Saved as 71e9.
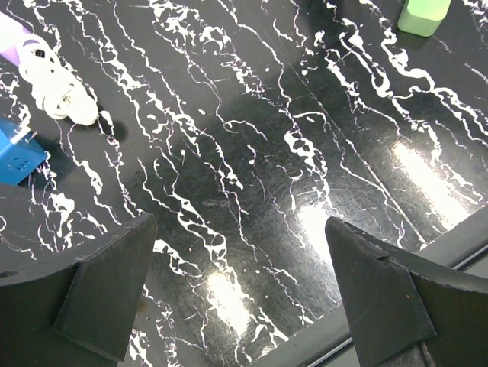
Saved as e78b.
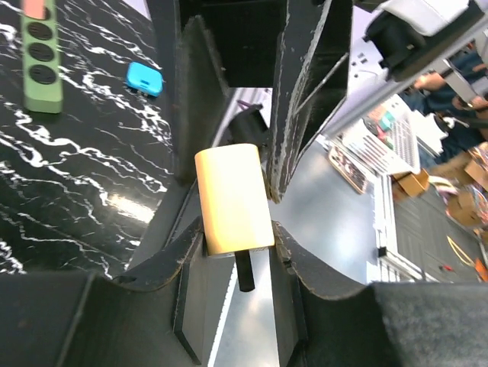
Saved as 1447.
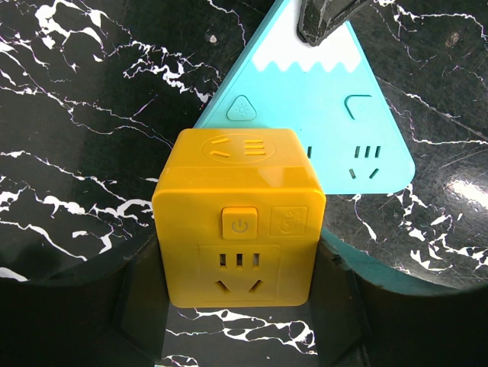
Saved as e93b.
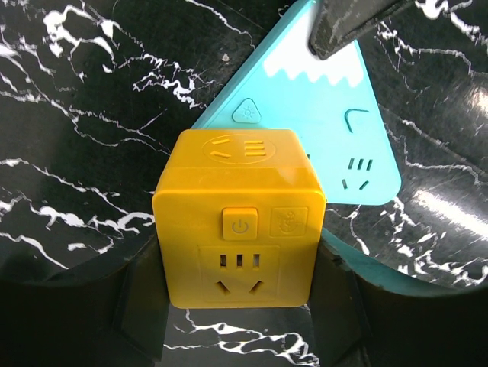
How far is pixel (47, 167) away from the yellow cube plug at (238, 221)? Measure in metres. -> 0.161 m.
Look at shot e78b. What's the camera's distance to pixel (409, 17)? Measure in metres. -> 0.329 m.
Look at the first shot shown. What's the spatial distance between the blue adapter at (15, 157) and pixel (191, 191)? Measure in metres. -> 0.219 m.
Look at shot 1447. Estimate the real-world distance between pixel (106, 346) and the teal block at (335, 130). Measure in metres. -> 0.148 m.
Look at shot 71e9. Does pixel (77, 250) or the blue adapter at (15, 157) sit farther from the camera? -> The blue adapter at (15, 157).
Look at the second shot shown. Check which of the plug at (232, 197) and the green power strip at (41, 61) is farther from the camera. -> The green power strip.
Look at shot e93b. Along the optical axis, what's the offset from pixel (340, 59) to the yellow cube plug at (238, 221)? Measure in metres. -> -0.058 m.
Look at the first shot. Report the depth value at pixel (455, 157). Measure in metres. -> 0.349 m.
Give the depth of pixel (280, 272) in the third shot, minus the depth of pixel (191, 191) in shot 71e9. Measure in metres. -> -0.260 m.
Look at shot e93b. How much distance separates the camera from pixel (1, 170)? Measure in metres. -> 0.191 m.
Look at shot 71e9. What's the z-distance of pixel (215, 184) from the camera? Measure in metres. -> 0.373 m.
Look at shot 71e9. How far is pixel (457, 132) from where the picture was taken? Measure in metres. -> 0.353 m.
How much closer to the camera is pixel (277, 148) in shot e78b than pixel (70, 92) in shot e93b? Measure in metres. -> 0.065 m.
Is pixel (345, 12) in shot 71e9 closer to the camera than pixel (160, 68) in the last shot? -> No.
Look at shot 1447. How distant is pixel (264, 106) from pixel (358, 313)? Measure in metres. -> 0.116 m.
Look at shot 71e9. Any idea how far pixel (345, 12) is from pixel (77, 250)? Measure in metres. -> 0.434 m.
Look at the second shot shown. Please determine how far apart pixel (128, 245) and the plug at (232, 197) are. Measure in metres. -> 0.374 m.
